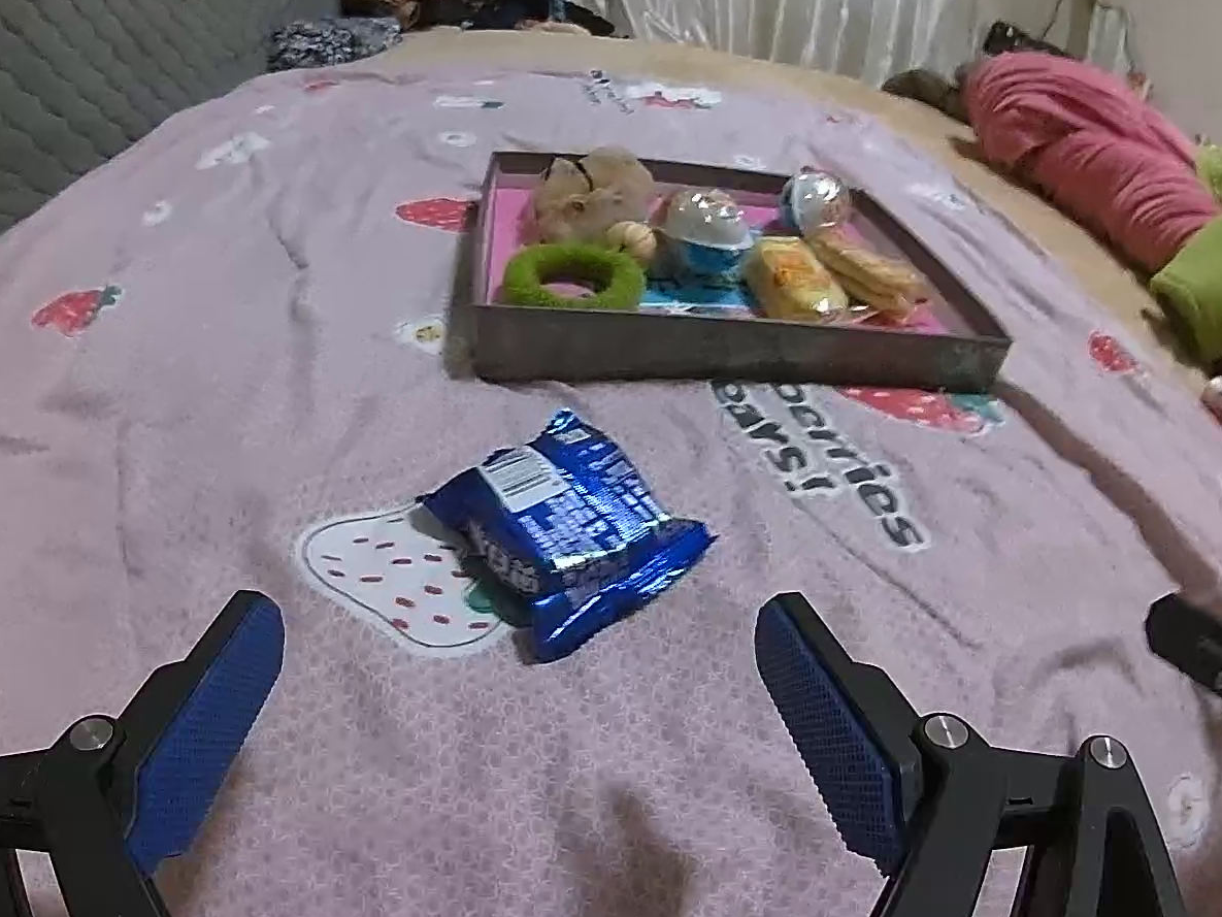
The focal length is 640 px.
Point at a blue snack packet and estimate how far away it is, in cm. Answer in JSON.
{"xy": [561, 514], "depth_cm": 18.8}
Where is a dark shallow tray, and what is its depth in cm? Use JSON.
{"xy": [515, 341], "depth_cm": 28.4}
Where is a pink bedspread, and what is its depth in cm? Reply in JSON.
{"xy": [188, 388], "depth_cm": 25.5}
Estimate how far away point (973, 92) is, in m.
0.80
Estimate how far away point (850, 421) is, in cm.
27.2
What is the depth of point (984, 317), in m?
0.31
